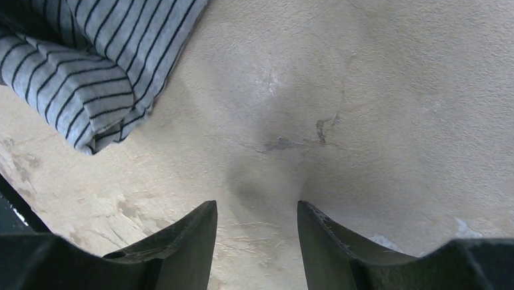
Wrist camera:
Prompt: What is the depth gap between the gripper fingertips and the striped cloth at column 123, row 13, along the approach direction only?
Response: 49mm.

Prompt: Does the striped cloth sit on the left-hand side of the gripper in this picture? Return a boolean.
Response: True

